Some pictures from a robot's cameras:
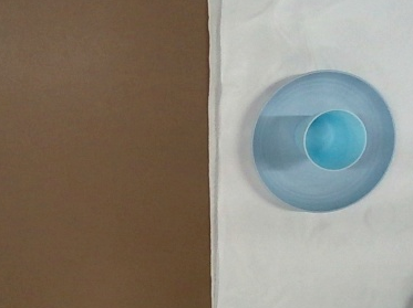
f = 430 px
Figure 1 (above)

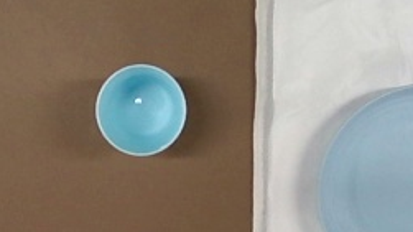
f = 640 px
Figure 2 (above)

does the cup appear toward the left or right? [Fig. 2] left
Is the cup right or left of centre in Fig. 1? right
